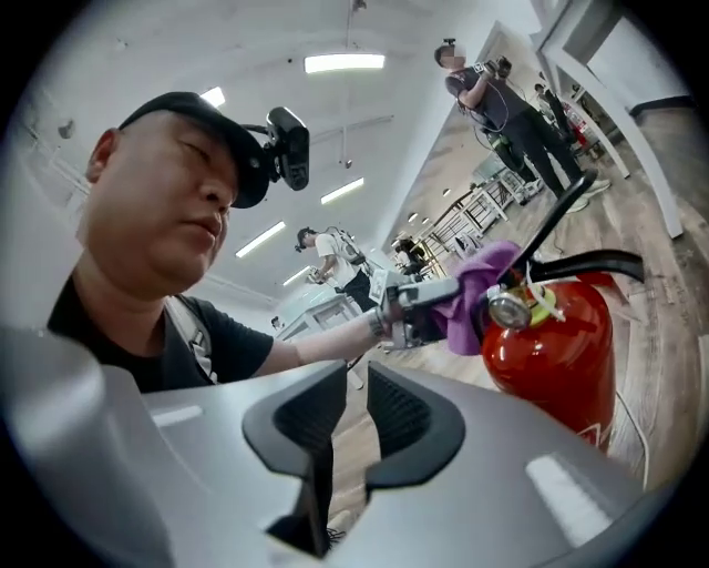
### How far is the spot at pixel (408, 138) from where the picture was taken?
around 10.3 ft

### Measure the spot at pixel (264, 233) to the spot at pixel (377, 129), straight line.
around 11.4 ft

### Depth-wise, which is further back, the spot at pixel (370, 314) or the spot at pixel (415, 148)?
the spot at pixel (415, 148)

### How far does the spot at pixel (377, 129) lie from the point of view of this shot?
around 10.2 ft

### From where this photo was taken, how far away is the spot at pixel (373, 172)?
around 14.1 ft

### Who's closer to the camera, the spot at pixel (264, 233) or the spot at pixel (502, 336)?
the spot at pixel (502, 336)

